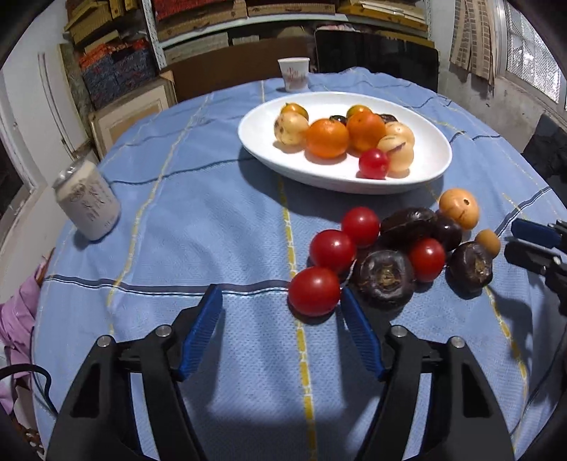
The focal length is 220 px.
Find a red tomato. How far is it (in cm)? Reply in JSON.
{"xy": [314, 292], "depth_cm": 11.5}
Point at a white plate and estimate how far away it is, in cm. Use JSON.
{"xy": [434, 154], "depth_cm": 19.5}
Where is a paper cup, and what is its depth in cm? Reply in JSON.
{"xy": [294, 69], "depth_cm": 38.1}
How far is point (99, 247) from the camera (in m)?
0.187
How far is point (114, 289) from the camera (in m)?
0.148
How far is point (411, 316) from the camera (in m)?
0.116
